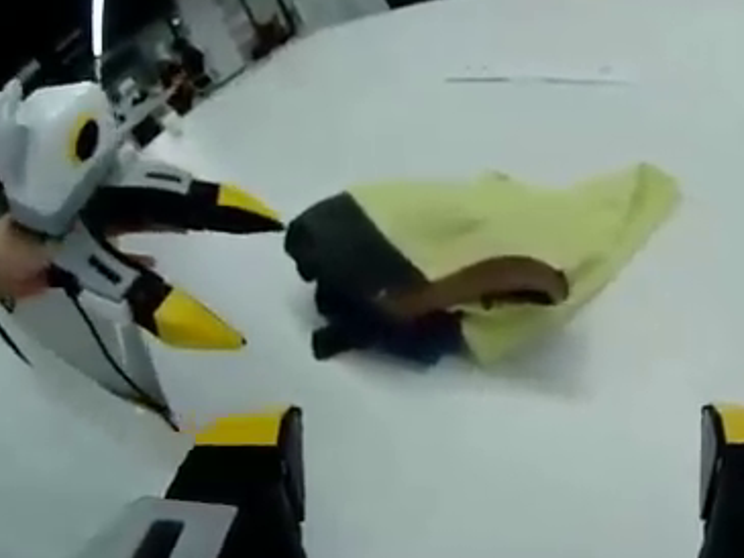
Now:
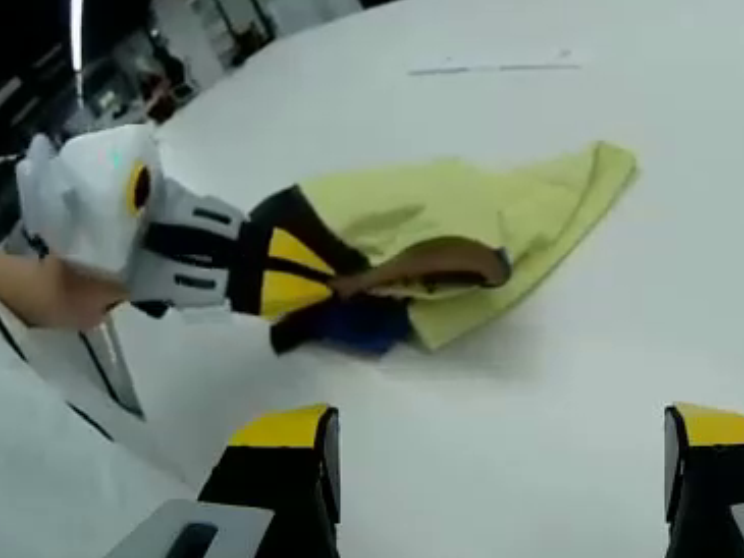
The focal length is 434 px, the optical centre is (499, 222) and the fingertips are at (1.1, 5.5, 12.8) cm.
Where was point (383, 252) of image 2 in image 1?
[442, 267]
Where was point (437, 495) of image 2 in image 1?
[484, 503]
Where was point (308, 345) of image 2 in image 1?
[353, 353]
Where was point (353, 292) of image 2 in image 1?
[420, 307]
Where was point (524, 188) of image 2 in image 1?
[581, 210]
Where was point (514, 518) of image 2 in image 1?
[560, 524]
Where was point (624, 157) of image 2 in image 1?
[667, 182]
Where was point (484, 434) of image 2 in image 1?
[533, 445]
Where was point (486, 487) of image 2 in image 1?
[533, 495]
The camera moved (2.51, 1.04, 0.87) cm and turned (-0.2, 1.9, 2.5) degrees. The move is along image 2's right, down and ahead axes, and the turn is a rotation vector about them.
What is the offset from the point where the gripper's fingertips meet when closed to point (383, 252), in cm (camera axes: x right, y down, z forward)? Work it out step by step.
In image 1: (442, 267)
Lens distortion: small
Corrected for the turn = (442, 267) rotated by (0.2, -1.9, -2.5) degrees = (429, 268)
Shift in x = 429 - 383 = 46 px
Pixels from centre = 429 - 499 = -70 px
Depth = (focal length * move right - pixels from centre * move ahead) / shift = (434 * 2.51 - (-70) * 0.87) / 46 = (1089.34 - (-60.9)) / 46 = 1150.24 / 46 = 25.0 cm
Right of the camera = (x - centre x) * depth / focal length = (383 - 499) * 25.0 / 434 = -6.7 cm
Down from the camera = (y - centre y) * depth / focal length = (252 - 222) * 25.0 / 434 = 1.7 cm
Offset = (right, down, depth) - fingertips = (-6.7, 1.7, 25.0) - (1.1, 5.5, 12.8) = (-7.8, -3.8, 12.2) cm
Between the fingers? no
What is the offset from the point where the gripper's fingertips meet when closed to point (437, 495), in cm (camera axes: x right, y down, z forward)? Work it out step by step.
In image 1: (484, 503)
Lens distortion: too large to triangulate
Estimated depth ≈ 18.1 cm
Right of the camera ≈ -3.0 cm
Down from the camera ≈ 13.5 cm
Offset = (right, down, depth) - fingertips = (-3.0, 13.5, 18.1) - (1.1, 5.5, 12.8) = (-4.1, 8.0, 5.3) cm
Between the fingers? no
